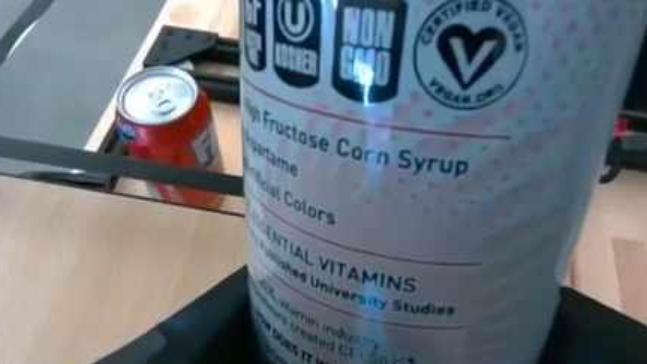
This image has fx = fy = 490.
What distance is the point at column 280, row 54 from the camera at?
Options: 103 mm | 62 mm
62 mm
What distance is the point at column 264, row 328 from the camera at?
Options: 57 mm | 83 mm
83 mm
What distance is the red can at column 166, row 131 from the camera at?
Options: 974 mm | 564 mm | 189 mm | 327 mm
327 mm
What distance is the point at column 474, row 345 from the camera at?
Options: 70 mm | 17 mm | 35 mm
70 mm
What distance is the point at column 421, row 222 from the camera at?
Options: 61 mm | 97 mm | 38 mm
61 mm
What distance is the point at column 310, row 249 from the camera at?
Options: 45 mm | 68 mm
68 mm
